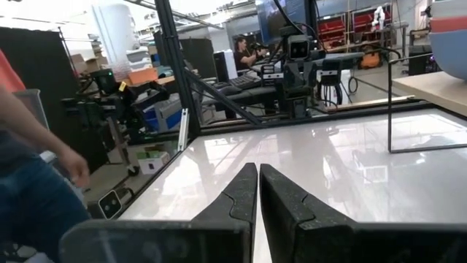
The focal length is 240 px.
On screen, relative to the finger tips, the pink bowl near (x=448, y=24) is higher.
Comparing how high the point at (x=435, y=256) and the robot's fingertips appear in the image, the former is lower.
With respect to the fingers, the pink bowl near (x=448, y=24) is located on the right.
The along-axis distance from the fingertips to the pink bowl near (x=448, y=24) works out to 0.23m.
